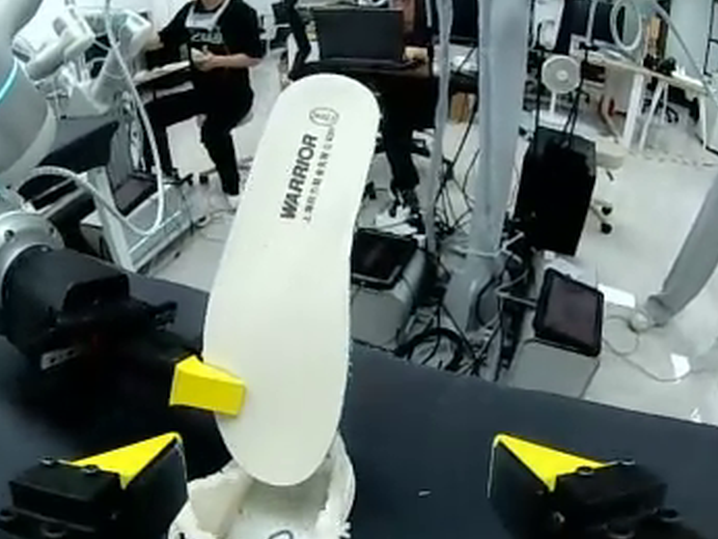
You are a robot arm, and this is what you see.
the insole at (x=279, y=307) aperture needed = 0.076 metres
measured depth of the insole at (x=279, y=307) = 0.237 metres
